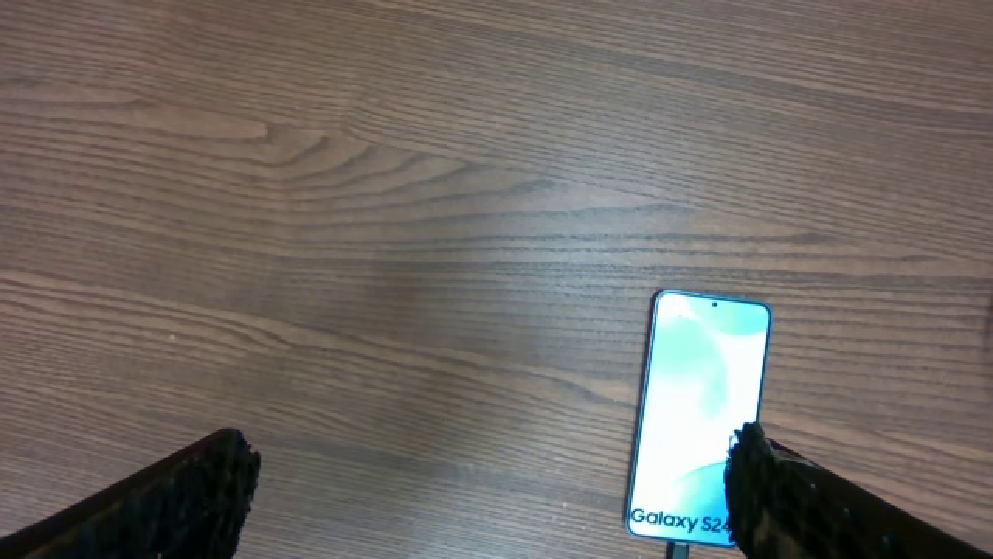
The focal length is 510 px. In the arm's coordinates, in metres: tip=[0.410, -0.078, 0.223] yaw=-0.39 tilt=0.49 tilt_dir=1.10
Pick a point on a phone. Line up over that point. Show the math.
Phone: pixel (708, 336)
Spot straight below the gripper: (480, 343)
Gap right in the image ≈ 0.143 m
Gap up in the image ≈ 0.006 m
Image right, in the arm's axes = (cos(yaw), sin(yaw)) = (cos(-0.39), sin(-0.39)) = (0.925, -0.380)
Image up, in the arm's axes = (-sin(yaw), cos(yaw)) = (0.380, 0.925)
Move = gap right * image right + gap up * image up = 0.143 * (0.925, -0.380) + 0.006 * (0.380, 0.925) = (0.135, -0.049) m
New position = tip + move = (0.410, -0.078) + (0.135, -0.049) = (0.545, -0.127) m
Length of the move = sqrt(0.135^2 + (-0.049)^2) = 0.144 m
Already lined up (within 0.02 m)? 0.144 >= 0.02, so no
